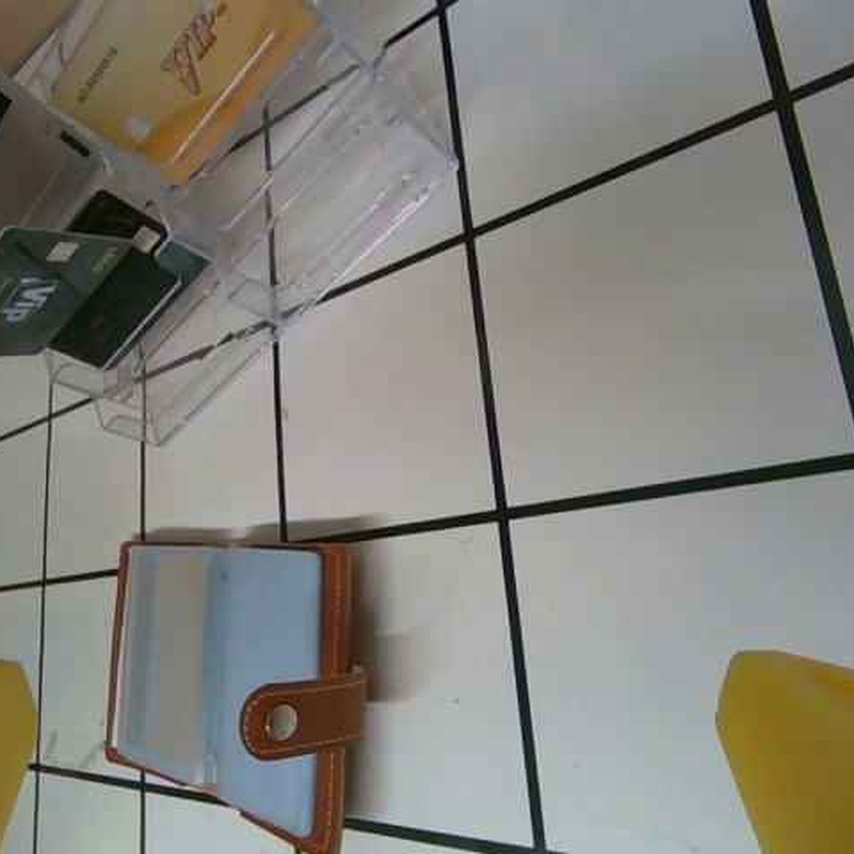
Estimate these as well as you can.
Would the card holder at (226, 676) be on the left or right hand side of a person looking over the camera's shoulder?
Answer: left
If the gripper visits the dark VIP card at (36, 294) and then comes home, is the outward part of the trip rightward as seen from the wrist camera?
Answer: no
